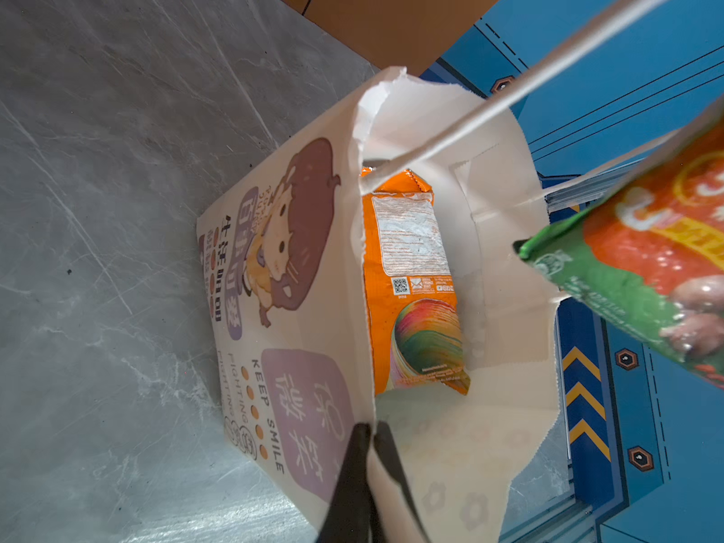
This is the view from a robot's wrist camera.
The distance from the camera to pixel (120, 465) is 10.4 in.
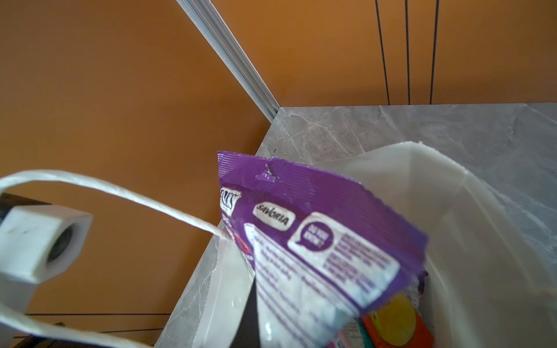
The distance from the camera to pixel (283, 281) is 2.5 in.
